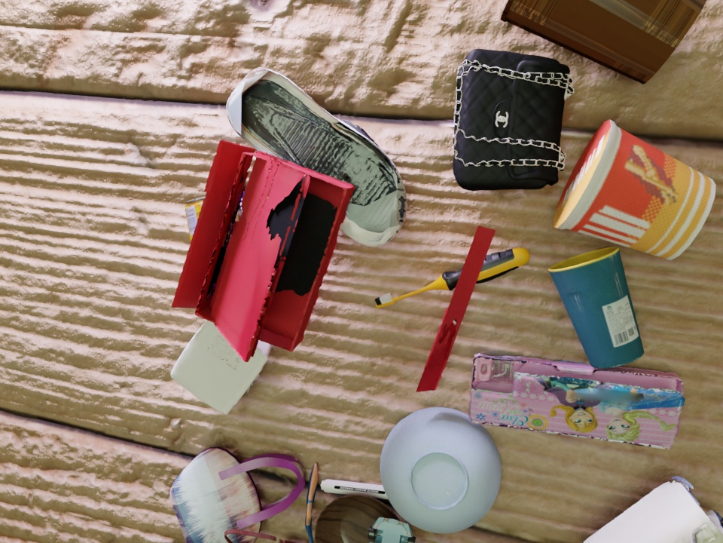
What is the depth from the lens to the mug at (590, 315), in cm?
77.1
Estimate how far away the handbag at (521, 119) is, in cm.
76.5
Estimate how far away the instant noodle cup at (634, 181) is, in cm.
73.7
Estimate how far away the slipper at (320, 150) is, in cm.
84.7
